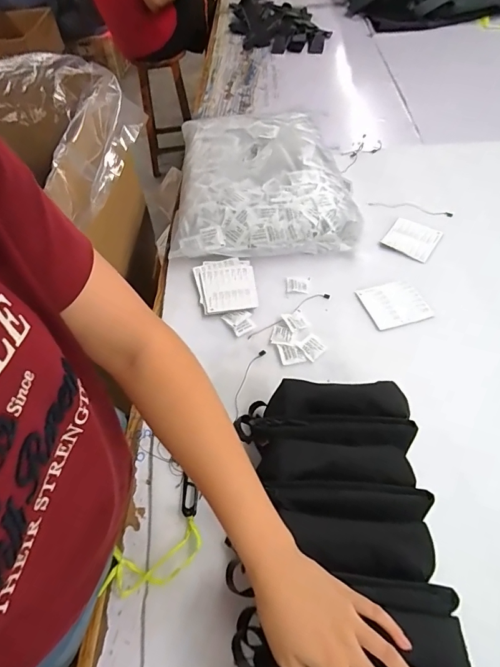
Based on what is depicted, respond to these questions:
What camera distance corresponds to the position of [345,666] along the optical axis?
0.342 meters

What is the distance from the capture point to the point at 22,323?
23.1 centimetres

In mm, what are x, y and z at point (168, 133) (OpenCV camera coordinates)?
(-500, -1223, 2360)

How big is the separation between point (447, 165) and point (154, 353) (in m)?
0.873

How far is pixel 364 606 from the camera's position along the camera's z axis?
37.4cm

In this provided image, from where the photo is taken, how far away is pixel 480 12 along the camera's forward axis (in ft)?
5.867

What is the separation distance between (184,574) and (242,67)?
58.62 inches

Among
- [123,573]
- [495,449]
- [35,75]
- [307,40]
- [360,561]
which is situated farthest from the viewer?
[307,40]

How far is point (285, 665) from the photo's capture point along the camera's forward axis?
342 millimetres

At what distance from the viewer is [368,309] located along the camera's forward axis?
705 millimetres

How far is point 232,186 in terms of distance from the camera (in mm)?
769

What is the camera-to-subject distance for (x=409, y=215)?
0.889 m

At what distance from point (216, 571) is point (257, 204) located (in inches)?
23.21

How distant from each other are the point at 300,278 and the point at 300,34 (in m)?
1.247

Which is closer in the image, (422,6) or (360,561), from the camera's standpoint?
(360,561)

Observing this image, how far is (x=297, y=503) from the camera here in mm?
445

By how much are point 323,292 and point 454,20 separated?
1728 millimetres

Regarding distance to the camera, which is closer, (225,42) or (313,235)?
(313,235)

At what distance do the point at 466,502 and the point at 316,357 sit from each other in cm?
29.2

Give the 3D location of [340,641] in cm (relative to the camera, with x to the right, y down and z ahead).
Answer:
(7.4, 25.4, 34.7)

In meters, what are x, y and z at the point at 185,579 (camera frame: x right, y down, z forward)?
(-0.076, 0.286, 0.474)

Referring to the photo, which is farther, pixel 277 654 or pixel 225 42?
pixel 225 42

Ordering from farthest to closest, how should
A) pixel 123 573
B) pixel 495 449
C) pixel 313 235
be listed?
pixel 313 235
pixel 495 449
pixel 123 573
